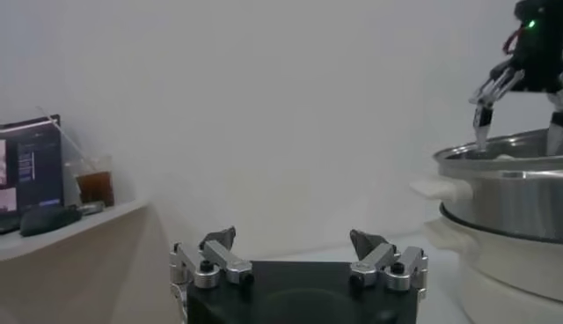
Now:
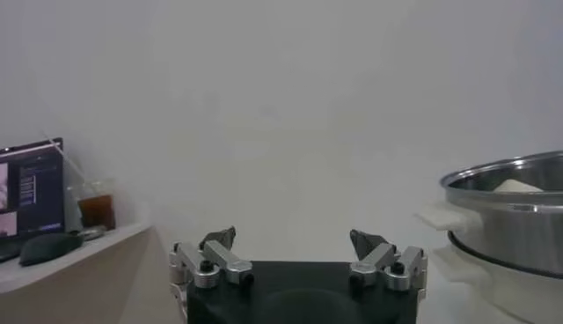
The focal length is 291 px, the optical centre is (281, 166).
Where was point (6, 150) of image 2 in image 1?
[4, 126]
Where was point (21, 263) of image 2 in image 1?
[21, 234]
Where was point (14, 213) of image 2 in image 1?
[13, 189]
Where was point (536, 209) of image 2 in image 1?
[525, 176]
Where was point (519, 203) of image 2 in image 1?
[509, 171]
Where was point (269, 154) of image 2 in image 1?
[267, 132]
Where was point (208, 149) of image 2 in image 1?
[206, 127]
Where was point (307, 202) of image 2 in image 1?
[304, 181]
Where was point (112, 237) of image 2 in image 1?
[110, 212]
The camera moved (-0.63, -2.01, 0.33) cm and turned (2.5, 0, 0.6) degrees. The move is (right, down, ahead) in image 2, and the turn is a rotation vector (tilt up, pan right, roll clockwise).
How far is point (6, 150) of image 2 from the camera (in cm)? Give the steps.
Match in image 1: (4, 126)
Lens distortion: small
Without the rotation = (4, 126) rotated by (-2.5, 0, -0.6) degrees = (5, 142)
Disparity in y = 142 - 150 = -8 px, too small to triangulate
Estimated depth ≈ 74.3 cm
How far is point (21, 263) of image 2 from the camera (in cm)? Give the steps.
Match in image 1: (21, 234)
Lens distortion: small
Without the rotation = (21, 234) rotated by (-2.5, 0, -0.6) degrees = (19, 250)
Disparity in y = 250 - 263 = -13 px
Pixels from centre = 250 - 166 = 84 px
Depth = (focal length * move down - pixels from centre * move ahead) / disparity = (291 * (-2.01) - 84 * 0.33) / (-13) = (-584.91 - 27.72) / (-13) = -612.63 / (-13) = 47.1 cm
